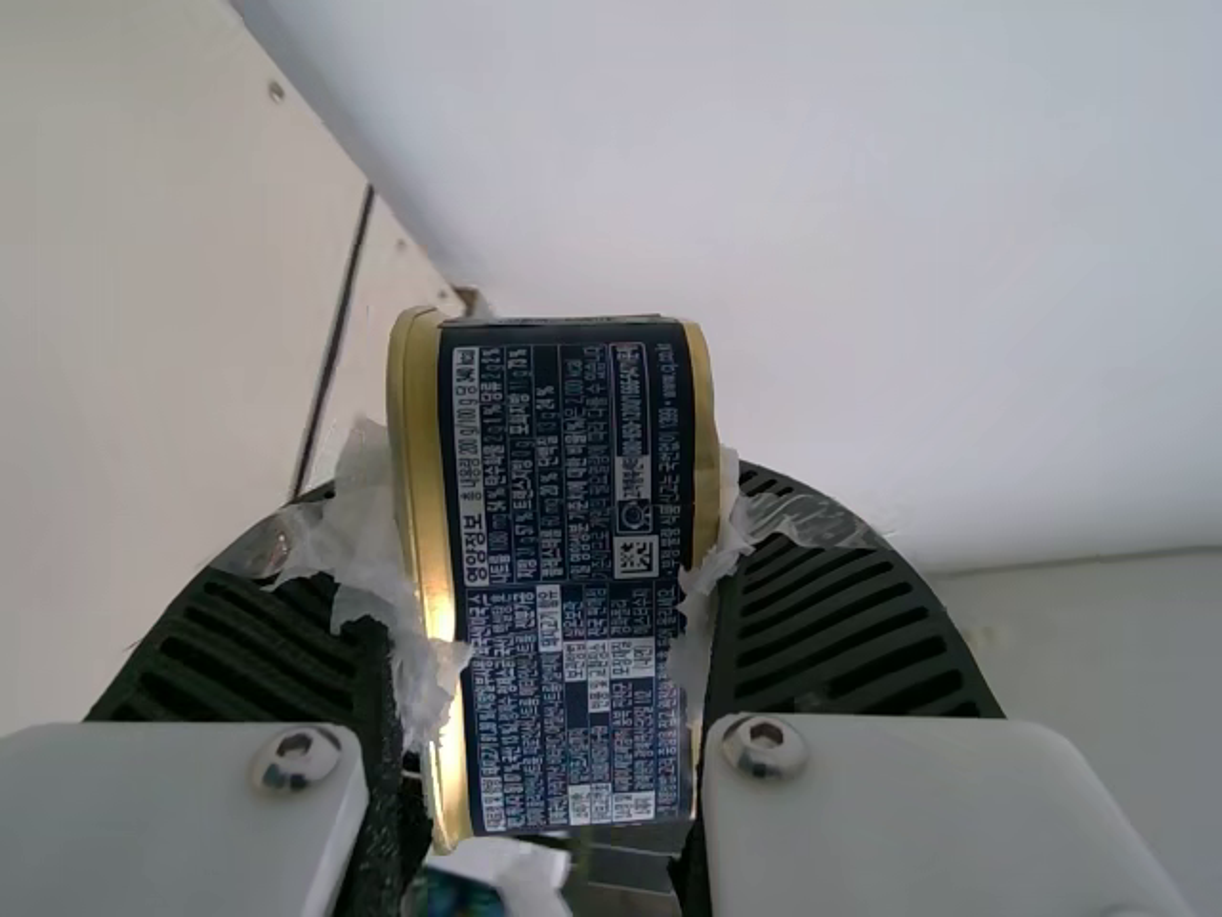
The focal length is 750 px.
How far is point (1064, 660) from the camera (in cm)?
152.4
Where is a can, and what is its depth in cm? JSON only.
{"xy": [554, 444], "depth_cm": 10.4}
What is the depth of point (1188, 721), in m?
1.38
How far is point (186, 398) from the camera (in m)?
0.51
